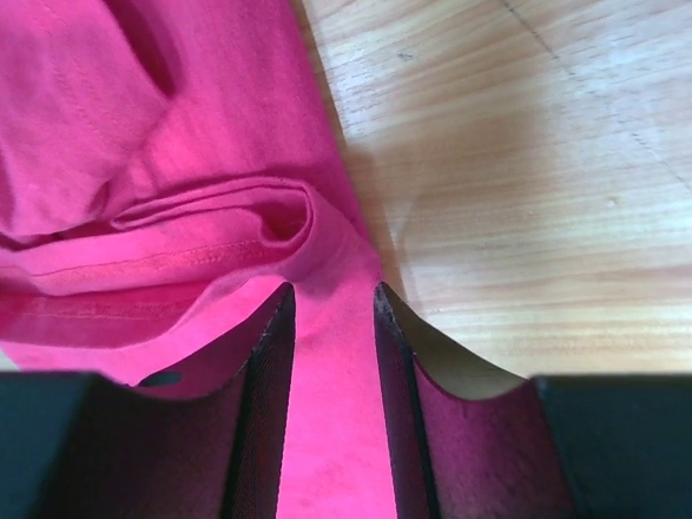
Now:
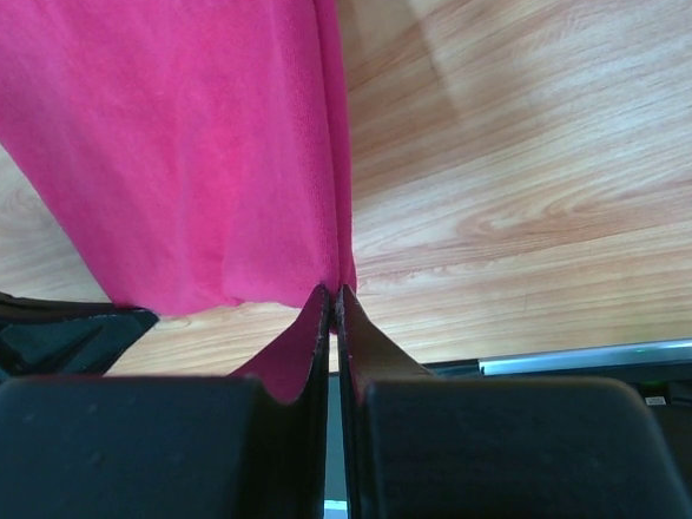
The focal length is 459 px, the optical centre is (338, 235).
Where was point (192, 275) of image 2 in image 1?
out of view
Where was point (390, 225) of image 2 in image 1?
out of view
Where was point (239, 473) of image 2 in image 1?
on the gripper
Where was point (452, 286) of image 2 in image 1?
out of view
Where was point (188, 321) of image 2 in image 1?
out of view
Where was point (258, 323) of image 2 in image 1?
out of view
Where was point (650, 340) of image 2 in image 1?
out of view
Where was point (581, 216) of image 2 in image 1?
out of view
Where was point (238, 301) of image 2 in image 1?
out of view
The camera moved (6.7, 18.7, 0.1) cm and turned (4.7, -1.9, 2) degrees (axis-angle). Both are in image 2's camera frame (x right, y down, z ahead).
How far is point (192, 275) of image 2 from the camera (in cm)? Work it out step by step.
In image 1: out of view, so can't triangulate
Estimated depth ≈ 26.0 cm
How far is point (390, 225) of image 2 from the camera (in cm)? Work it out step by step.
In image 1: out of view, so can't triangulate
Estimated depth ≈ 22.1 cm
